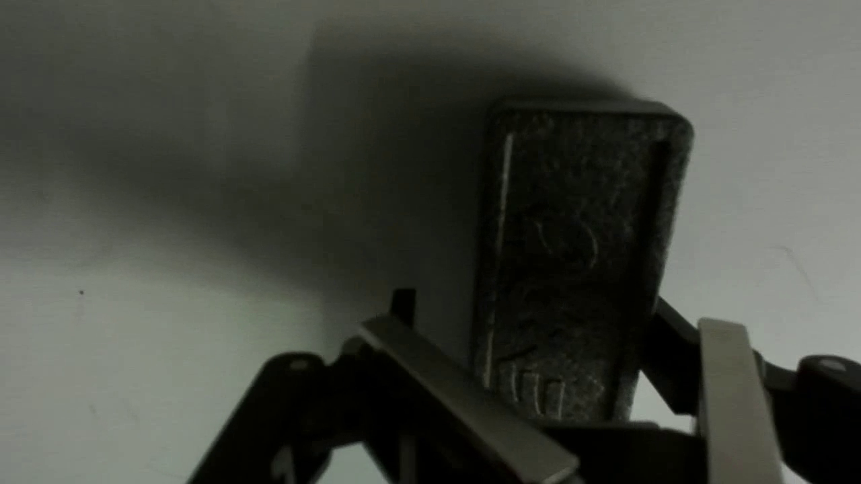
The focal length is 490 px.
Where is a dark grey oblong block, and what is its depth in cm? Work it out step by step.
Position in the image: (587, 158)
Opposite edges: (479, 252), (663, 266)
Apparent size = √((663 - 479)² + (266 - 252)²) = 185 px
True size ≈ 4.8 cm
Distance from the camera = focal length · true size / apparent size = 490 · 4.8 / 185 = 12.7 cm
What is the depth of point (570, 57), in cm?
13.8
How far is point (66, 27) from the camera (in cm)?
15.3
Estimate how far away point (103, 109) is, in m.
0.161
